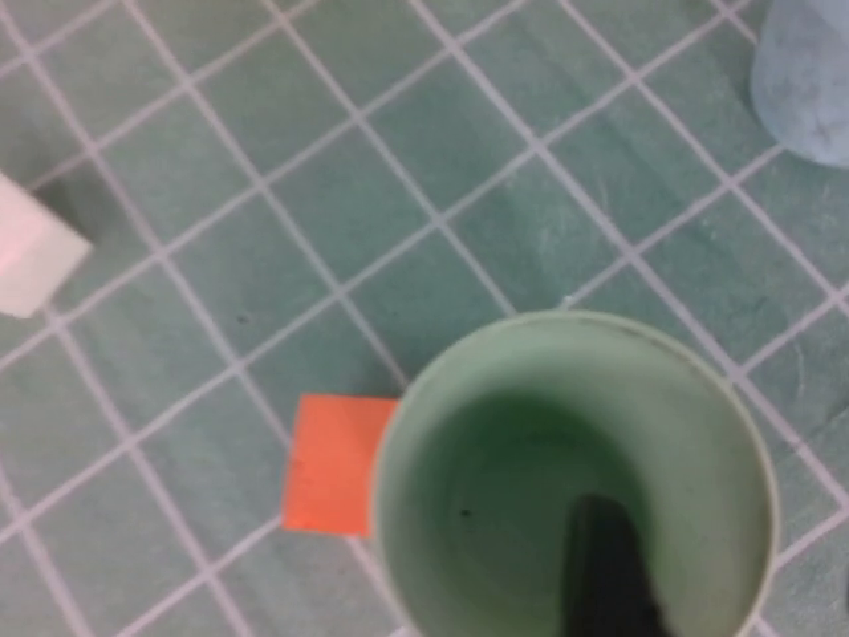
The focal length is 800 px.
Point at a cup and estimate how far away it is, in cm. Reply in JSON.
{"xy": [572, 473], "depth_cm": 24.4}
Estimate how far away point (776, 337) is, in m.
0.254
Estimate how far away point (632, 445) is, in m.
0.214
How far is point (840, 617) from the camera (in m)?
0.233
